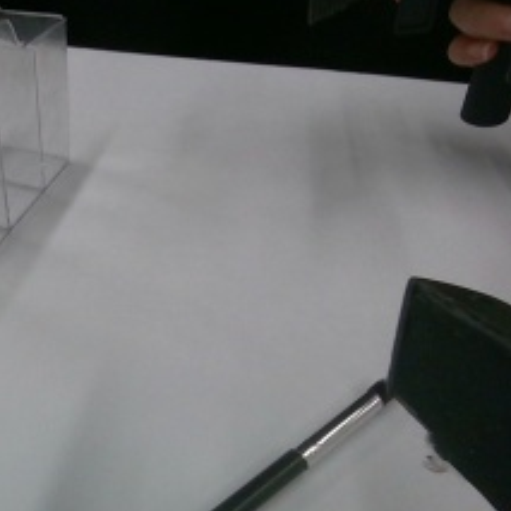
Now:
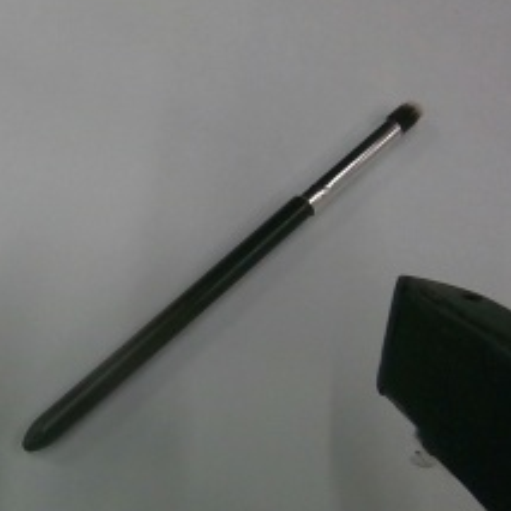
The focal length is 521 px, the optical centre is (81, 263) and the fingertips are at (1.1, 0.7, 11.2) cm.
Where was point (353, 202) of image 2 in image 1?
[348, 462]
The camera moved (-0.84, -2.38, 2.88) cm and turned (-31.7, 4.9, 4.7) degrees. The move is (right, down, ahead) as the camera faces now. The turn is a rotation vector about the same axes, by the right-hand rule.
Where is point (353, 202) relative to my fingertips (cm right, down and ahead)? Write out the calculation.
Same point in image 1: (348, 462)
Lens distortion: small
Without the rotation = (348, 462) rotated by (31.7, -4.9, -4.7) degrees = (287, 143)
Disparity in x = 287 - 353 = -66 px
Pixels from centre = 287 - 81 = 206 px
Depth = (focal length * move right - pixels from centre * move ahead) / disparity = (521 * (-0.84) - 206 * 2.88) / (-66) = (-437.64 - 593.28) / (-66) = -1030.92 / (-66) = 15.6 cm
Right of the camera = (x - centre x) * depth / focal length = (353 - 81) * 15.6 / 521 = 8.1 cm
Down from the camera = (y - centre y) * depth / focal length = (202 - 263) * 15.6 / 521 = -1.8 cm
From the fingertips = (right, down, depth) - fingertips = (8.1, -1.8, 15.6) - (1.1, 0.7, 11.2) = (7.0, -2.5, 4.4) cm
Between the fingers? no
